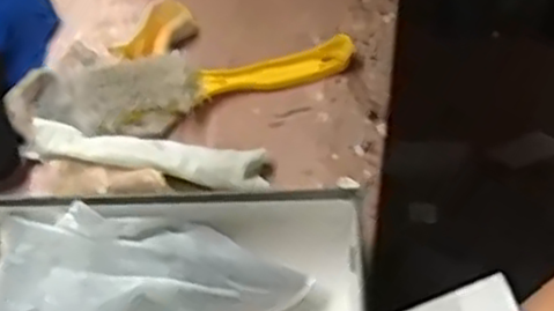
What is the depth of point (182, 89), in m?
0.68
